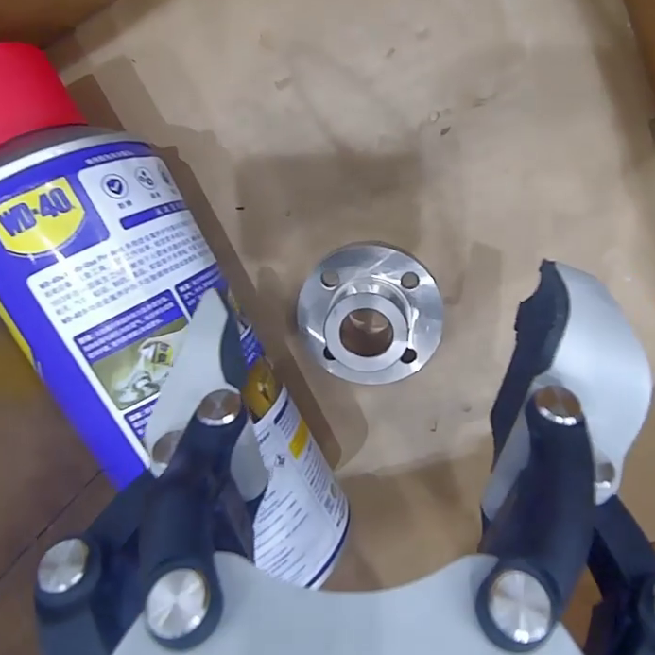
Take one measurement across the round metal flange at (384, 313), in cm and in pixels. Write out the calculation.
Actual size ≈ 5.6 cm
Opposite edges: (297, 313), (442, 313)
Apparent size = 442 − 297 = 145 px
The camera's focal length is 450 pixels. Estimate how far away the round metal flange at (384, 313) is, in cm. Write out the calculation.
Depth = focal length × actual size ÷ apparent size = 450 × 5.6 ÷ 145 = 17.4 cm
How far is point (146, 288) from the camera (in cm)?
12.4
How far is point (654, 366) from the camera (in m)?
0.174
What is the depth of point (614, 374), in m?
0.081
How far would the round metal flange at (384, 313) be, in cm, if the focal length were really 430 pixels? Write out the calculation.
Depth = focal length × actual size ÷ apparent size = 430 × 5.6 ÷ 145 = 16.6 cm
